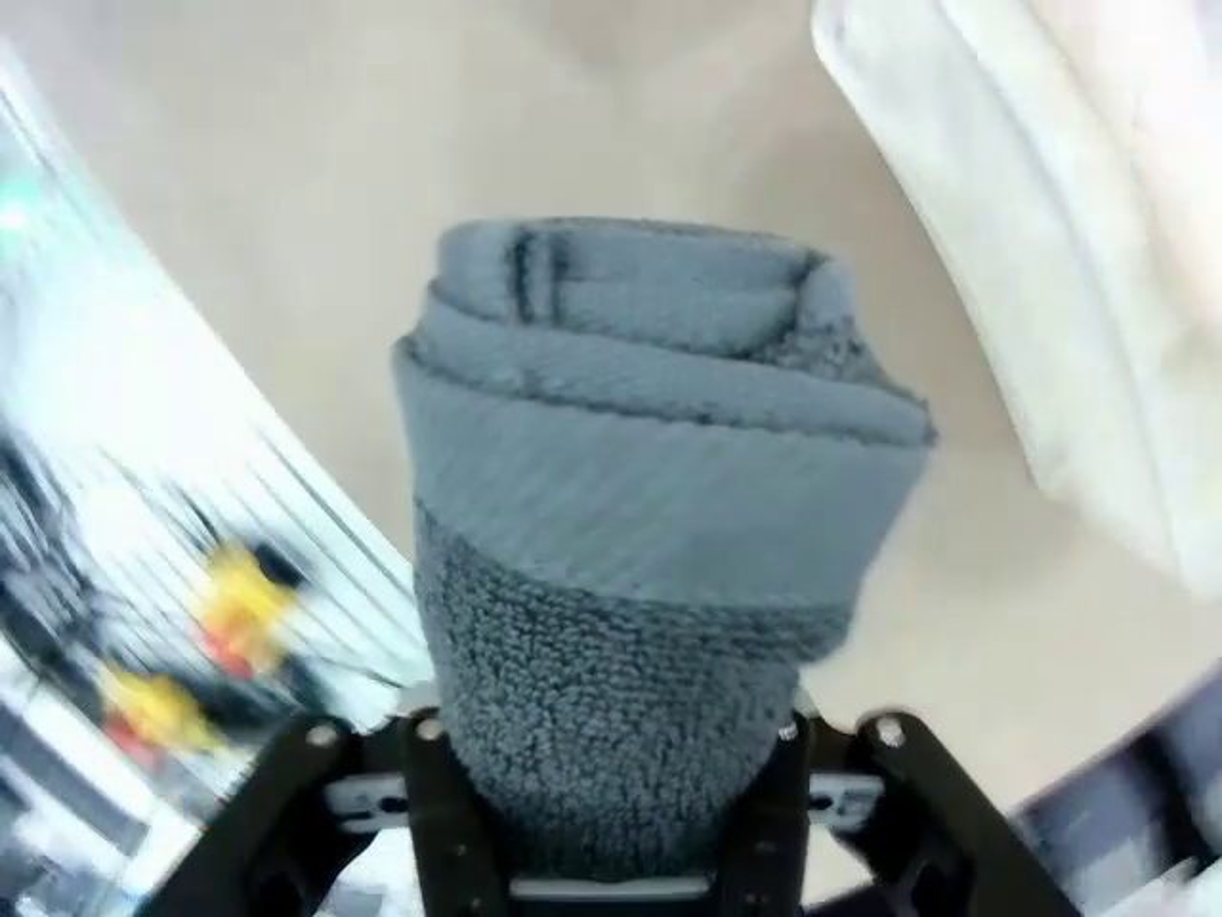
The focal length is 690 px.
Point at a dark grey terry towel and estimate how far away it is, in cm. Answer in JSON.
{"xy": [669, 449], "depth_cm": 7.2}
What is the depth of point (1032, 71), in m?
0.15
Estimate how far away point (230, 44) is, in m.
0.25
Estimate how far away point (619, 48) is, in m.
0.26
